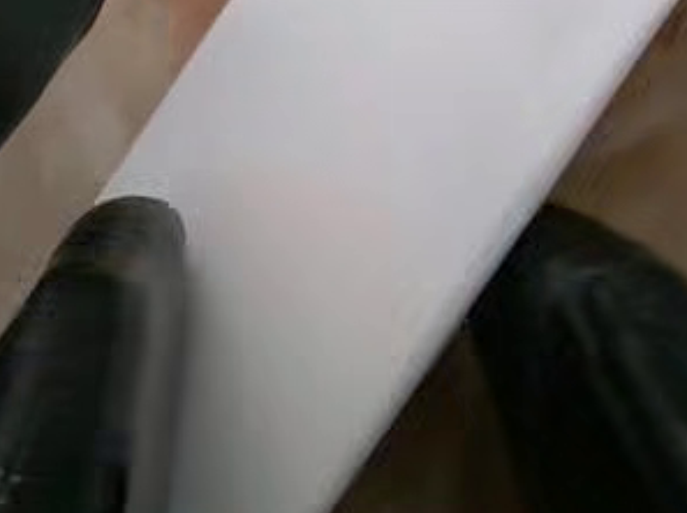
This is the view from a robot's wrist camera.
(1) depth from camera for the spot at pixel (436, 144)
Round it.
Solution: I'd say 4 in.
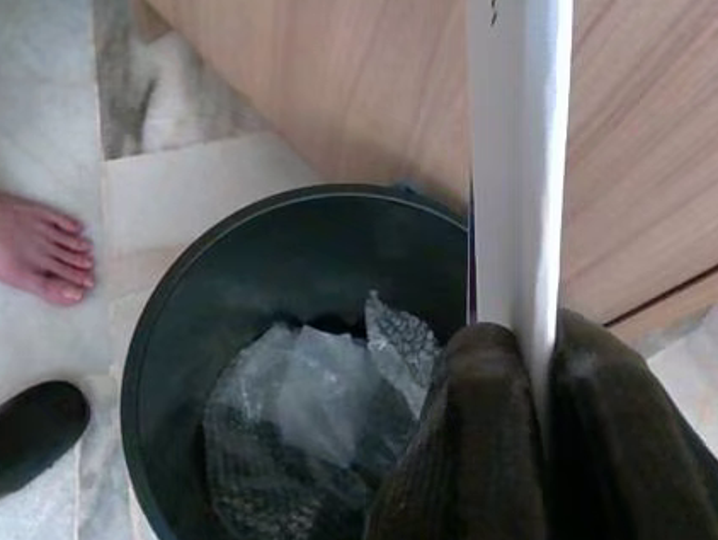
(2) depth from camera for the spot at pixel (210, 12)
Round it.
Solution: I'd say 24 in.
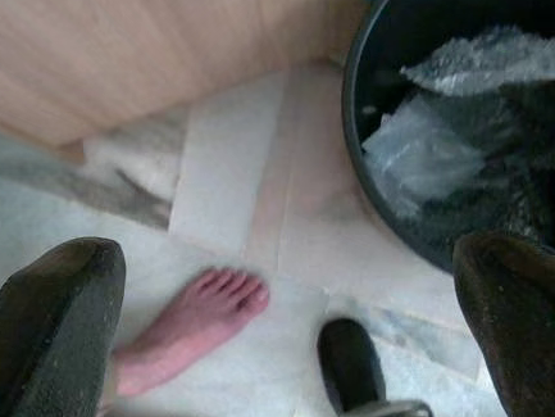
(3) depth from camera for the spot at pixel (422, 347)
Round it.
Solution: I'd say 25 in.
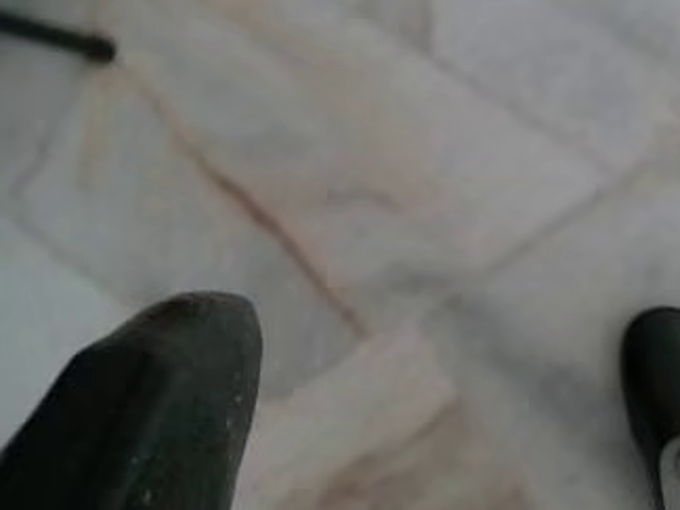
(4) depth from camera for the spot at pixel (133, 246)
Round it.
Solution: I'd say 30 in.
